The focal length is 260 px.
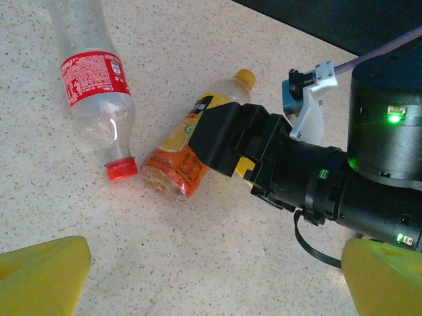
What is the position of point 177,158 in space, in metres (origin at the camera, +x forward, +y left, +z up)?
(0.262, 0.034, -0.001)

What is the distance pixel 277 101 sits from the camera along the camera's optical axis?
430mm

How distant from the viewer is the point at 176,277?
0.281 m

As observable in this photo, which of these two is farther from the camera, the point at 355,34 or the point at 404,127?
the point at 355,34

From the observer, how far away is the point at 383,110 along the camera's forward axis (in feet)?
0.418

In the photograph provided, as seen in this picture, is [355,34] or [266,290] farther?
[355,34]

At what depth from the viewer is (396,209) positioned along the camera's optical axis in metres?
0.158

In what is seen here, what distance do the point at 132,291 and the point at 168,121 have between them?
0.655 feet

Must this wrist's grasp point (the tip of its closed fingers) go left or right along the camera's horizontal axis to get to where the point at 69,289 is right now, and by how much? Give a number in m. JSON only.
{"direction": "left", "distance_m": 0.048}

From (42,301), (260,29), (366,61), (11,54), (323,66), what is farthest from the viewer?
(260,29)

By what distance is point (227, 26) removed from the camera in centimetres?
43.1

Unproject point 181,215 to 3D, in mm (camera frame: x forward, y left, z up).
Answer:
(304, 35, -69)

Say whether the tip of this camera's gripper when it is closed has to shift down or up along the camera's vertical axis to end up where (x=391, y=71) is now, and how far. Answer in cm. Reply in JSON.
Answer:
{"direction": "up", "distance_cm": 8.0}

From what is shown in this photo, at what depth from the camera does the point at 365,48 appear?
0.568 m

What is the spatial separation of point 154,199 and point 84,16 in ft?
0.684

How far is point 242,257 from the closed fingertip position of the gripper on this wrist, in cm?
24.8

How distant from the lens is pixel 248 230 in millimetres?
336

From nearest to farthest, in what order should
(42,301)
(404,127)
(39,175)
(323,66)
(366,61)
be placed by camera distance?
(42,301) < (404,127) < (366,61) < (323,66) < (39,175)

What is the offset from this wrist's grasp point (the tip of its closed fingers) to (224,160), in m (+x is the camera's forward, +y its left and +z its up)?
(0.119, -0.010, 0.032)

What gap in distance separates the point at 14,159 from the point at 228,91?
0.786 feet

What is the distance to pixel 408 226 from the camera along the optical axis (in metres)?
0.154

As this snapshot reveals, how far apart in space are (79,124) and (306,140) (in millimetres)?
231

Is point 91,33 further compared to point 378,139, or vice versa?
point 91,33

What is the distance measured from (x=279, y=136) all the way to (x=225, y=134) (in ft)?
0.149

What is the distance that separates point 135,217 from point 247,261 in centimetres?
14.9

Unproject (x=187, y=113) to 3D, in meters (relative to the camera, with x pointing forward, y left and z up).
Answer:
(0.319, 0.028, 0.055)

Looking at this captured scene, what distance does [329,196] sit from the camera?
0.614 feet
